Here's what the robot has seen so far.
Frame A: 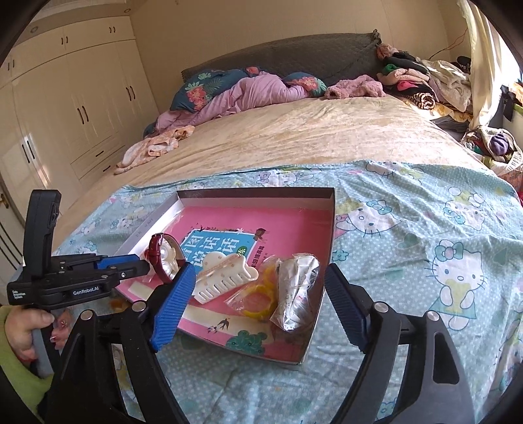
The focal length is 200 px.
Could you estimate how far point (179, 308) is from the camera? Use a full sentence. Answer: The distance between the lens and point (179, 308) is 3.4 inches.
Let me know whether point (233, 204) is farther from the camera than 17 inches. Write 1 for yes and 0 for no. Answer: 0
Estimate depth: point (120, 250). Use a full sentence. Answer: As far as I can tell, point (120, 250) is 10.5 inches from the camera.
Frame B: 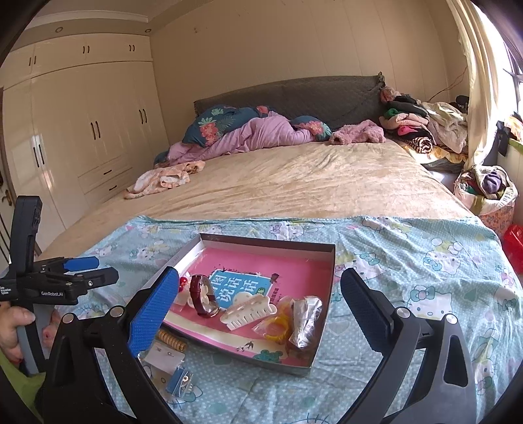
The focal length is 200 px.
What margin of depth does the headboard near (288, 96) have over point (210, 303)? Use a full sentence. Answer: Compared with point (210, 303), the headboard near (288, 96) is farther from the lens by 58.6 inches.
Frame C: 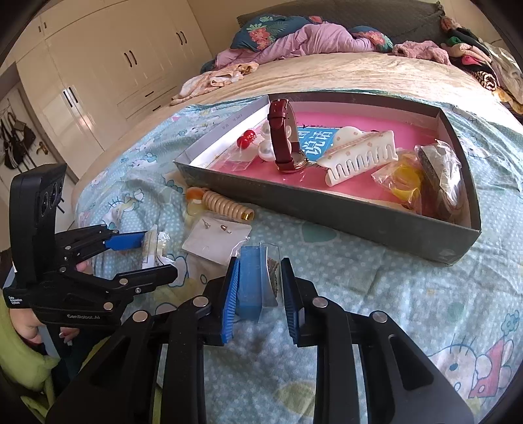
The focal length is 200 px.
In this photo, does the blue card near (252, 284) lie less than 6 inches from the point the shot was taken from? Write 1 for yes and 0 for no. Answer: 1
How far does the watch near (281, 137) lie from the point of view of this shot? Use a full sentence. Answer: Seen from the camera, the watch near (281, 137) lies at a depth of 6.5 inches.
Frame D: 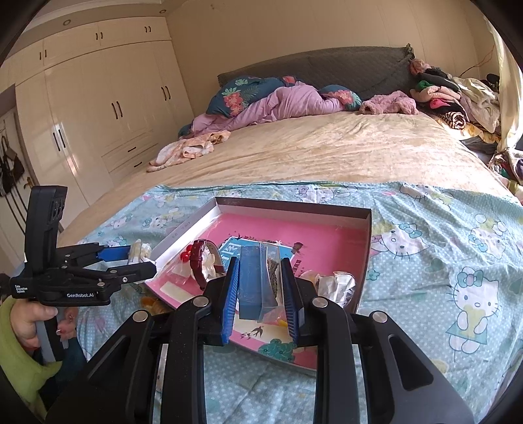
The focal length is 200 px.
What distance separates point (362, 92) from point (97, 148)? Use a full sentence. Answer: The segment joining point (362, 92) and point (97, 148) has a length of 105.6 inches.
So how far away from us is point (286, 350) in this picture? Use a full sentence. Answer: The camera sees point (286, 350) at a depth of 6.4 inches.
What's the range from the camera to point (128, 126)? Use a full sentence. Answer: The distance between the lens and point (128, 126) is 71.3 inches.
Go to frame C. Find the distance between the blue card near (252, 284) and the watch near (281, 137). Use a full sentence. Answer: Between the blue card near (252, 284) and the watch near (281, 137), the distance is 4.9 inches.
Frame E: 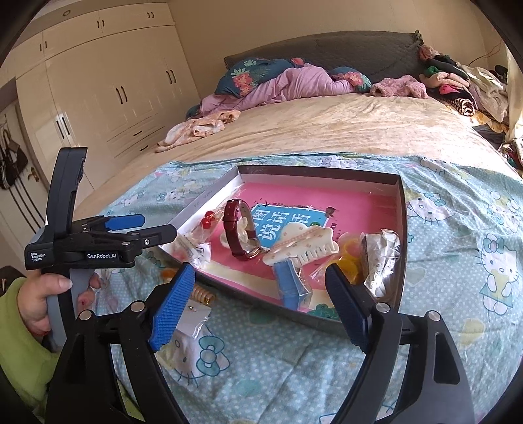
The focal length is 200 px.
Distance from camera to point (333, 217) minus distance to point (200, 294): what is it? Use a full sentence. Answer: From the camera, point (333, 217) is more distant than point (200, 294) by 2.2 inches.
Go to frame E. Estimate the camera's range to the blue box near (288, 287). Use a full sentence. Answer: Seen from the camera, the blue box near (288, 287) lies at a depth of 6.3 inches.
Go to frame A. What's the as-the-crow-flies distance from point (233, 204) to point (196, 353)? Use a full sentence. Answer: The segment joining point (233, 204) and point (196, 353) has a length of 9.5 inches.
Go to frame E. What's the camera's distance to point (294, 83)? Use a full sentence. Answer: As far as I can tell, point (294, 83) is 46.6 inches from the camera.
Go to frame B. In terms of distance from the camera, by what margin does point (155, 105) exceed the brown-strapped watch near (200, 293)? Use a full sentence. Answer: The additional distance from the camera to point (155, 105), beyond the brown-strapped watch near (200, 293), is 82.3 inches.
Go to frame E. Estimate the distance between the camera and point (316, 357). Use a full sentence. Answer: The estimated depth of point (316, 357) from the camera is 5.3 inches.
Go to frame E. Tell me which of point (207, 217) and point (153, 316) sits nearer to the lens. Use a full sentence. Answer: Checking point (207, 217) against point (153, 316), the one with less depth is point (153, 316).
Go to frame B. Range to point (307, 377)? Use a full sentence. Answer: Relative to the camera, point (307, 377) sits at a depth of 7.0 inches.
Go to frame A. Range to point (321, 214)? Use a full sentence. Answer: Looking through the camera, point (321, 214) is about 10.9 inches away.
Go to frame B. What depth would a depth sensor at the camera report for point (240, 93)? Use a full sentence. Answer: From the lens, point (240, 93) is about 76.6 inches away.
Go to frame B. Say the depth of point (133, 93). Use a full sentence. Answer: Point (133, 93) lies at roughly 76.2 inches from the camera.
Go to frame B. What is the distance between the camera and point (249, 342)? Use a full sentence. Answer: Point (249, 342) appears at a camera distance of 9.1 inches.
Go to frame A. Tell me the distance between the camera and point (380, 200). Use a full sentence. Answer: Along the camera's viewing axis, point (380, 200) is 10.6 inches out.
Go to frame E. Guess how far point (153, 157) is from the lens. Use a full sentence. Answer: Measured from the camera, point (153, 157) is 37.4 inches away.
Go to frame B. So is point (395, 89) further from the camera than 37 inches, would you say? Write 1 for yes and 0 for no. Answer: 1
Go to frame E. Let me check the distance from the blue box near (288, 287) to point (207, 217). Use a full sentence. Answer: The real-world distance between the blue box near (288, 287) and point (207, 217) is approximately 7.1 inches.
